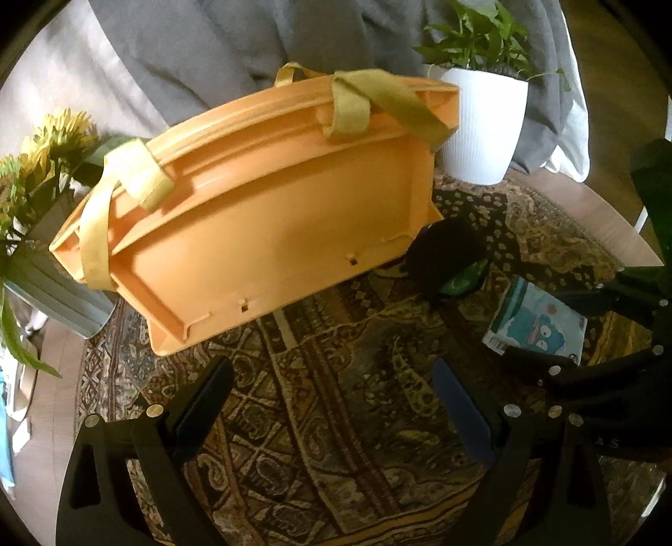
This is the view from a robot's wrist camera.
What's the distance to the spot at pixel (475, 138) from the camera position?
approx. 9.3 in
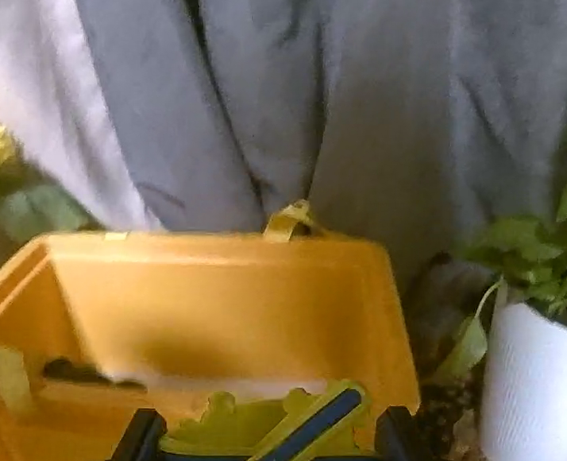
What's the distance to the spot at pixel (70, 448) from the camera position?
approx. 9.9 in
